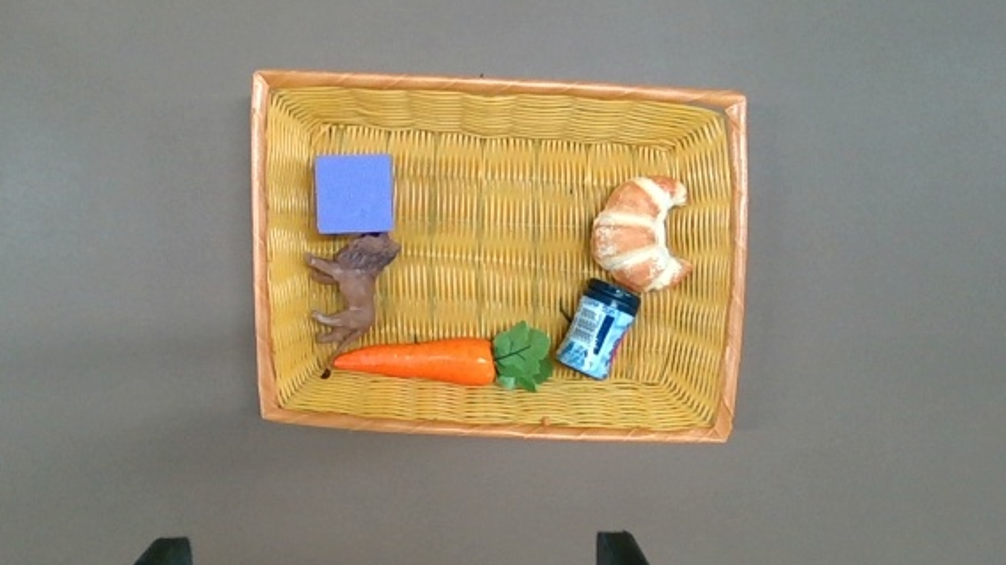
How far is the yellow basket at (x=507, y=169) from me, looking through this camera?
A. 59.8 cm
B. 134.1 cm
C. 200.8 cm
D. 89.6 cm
A
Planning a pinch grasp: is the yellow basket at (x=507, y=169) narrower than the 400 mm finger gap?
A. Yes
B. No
A
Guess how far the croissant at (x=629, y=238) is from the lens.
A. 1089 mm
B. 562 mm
B
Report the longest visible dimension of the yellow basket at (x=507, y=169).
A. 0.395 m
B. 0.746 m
A
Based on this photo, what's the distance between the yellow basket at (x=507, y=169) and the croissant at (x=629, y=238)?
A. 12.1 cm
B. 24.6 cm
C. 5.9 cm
A
